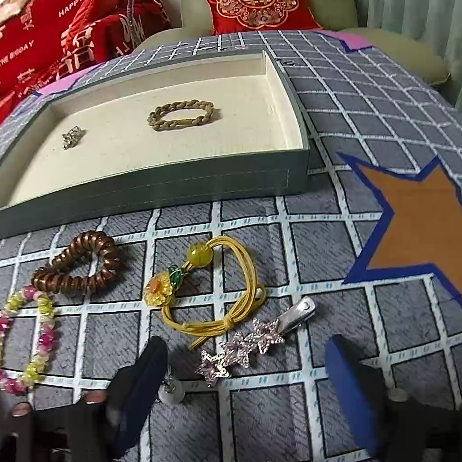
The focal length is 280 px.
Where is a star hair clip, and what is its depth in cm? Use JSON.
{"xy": [266, 335], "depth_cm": 12.4}
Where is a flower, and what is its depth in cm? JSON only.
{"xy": [158, 290], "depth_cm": 13.5}
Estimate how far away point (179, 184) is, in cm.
15.3
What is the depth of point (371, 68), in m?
0.290
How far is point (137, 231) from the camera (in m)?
0.159
